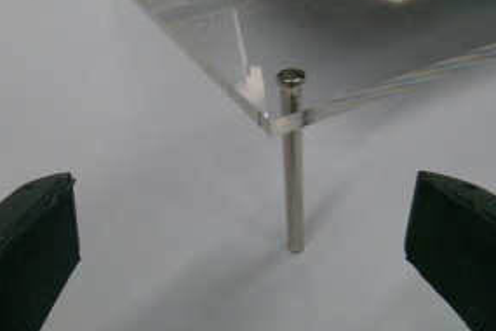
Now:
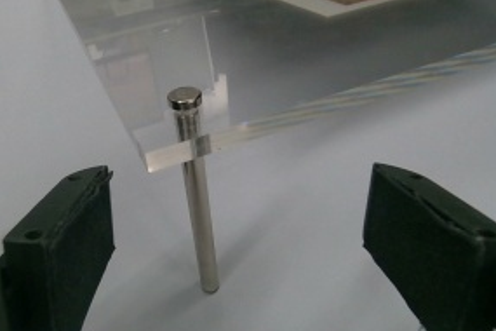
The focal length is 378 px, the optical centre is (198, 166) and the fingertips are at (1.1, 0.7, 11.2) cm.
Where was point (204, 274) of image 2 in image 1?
[292, 235]
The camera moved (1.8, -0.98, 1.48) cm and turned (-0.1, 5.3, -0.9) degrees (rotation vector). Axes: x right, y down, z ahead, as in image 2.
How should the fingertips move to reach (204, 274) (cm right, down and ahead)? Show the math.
Same point in image 1: (292, 235)
Lens distortion: small
Without the rotation = (292, 235) rotated by (0.1, -5.3, 0.9) degrees = (255, 234)
Shift in x = 255 − 204 = 51 px
Pixels from centre = 255 − 198 = 57 px
Depth = (focal length × move right − pixels from centre × move ahead) / shift = (378 × 1.8 − 57 × 1.48) / 51 = (680.4 − 84.36) / 51 = 596.04 / 51 = 11.7 cm
Right of the camera = (x − centre x) × depth / focal length = (204 − 198) × 11.7 / 378 = 0.2 cm
Down from the camera = (y − centre y) × depth / focal length = (274 − 166) × 11.7 / 378 = 3.3 cm
Offset = (right, down, depth) − fingertips = (0.2, 3.3, 11.7) − (1.1, 0.7, 11.2) = (-0.9, 2.6, 0.5) cm
Would the fingertips close on that exact spot? no
